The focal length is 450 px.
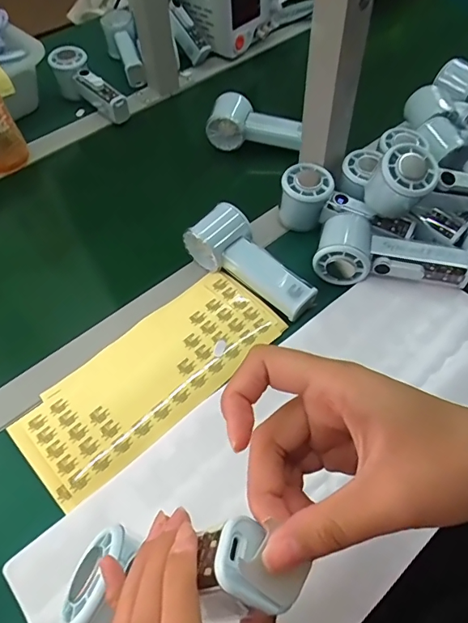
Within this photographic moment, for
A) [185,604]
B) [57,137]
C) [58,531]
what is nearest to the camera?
[185,604]

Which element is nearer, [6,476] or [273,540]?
[273,540]

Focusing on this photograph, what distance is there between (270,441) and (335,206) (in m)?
0.353

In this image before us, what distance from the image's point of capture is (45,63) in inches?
26.67

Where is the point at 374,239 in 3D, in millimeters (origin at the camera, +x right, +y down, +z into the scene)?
(147, -76, 472)

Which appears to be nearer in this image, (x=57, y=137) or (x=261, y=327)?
(x=261, y=327)

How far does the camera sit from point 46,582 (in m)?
0.337

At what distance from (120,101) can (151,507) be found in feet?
1.816

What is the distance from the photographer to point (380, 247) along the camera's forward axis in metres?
0.464

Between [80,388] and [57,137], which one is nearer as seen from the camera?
[80,388]

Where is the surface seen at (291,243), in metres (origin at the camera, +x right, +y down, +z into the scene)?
(0.070, -0.083, 0.550)

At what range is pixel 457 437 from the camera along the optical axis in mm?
180

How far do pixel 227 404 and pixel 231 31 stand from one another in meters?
0.715

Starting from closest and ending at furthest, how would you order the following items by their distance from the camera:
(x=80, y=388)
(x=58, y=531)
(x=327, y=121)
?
(x=58, y=531) < (x=80, y=388) < (x=327, y=121)

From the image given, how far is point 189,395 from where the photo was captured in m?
0.420

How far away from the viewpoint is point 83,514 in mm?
364

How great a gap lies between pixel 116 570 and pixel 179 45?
0.754 m

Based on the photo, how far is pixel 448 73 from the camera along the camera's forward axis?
67.1 centimetres

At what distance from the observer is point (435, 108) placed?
0.604 m

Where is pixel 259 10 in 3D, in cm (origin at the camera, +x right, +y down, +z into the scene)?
(4.2, -49.1, 73.6)

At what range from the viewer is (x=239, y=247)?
0.488m

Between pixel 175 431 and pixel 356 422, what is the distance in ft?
0.798

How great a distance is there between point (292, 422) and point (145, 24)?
63.6 centimetres
